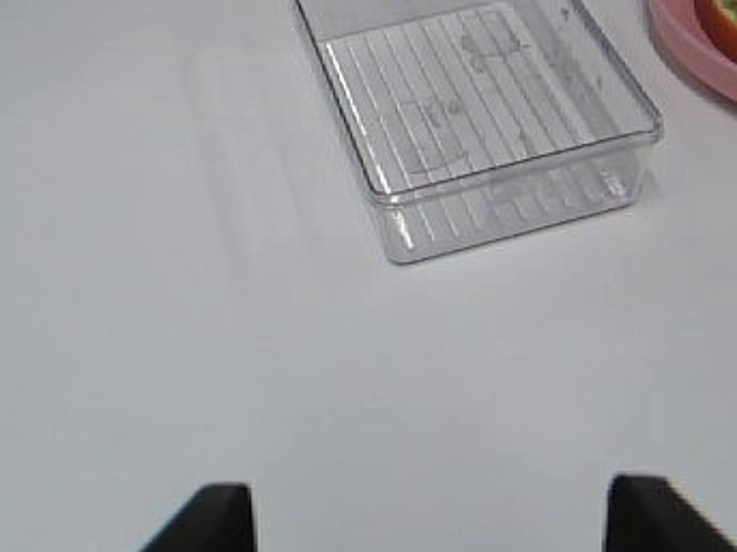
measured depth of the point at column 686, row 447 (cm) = 40.3
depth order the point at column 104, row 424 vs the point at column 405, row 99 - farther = point at column 405, row 99
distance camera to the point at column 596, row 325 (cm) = 44.6
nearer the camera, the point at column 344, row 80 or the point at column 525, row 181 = point at column 525, row 181
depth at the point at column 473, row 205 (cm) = 46.4
